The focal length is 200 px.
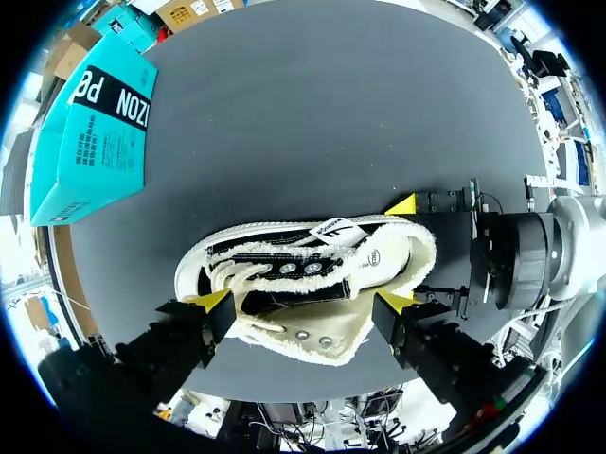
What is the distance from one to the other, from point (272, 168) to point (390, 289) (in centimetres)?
16.6

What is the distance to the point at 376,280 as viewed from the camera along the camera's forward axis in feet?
0.571

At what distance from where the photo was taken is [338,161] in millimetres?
200

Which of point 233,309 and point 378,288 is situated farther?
point 378,288

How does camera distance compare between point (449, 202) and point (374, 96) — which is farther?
point (374, 96)

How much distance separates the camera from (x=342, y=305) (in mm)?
158

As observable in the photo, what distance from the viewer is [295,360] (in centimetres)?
21.7

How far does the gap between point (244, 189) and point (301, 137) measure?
8.2cm

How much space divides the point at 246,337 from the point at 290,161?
6.64 inches

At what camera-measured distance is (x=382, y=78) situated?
0.192 metres

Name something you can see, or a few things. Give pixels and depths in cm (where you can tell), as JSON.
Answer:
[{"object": "shoebox", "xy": [96, 122]}, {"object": "shoe", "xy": [303, 285], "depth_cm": 12.0}]

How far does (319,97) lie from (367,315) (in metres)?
0.226

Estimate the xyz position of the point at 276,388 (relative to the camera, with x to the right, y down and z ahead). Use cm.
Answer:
(-4.3, 25.0, 22.2)

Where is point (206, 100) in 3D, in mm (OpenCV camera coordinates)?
(-126, -157, 200)

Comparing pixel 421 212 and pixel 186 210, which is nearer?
pixel 421 212

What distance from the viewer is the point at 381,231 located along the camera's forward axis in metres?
0.144

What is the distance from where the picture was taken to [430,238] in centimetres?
15.9

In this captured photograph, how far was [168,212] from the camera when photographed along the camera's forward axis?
0.209m
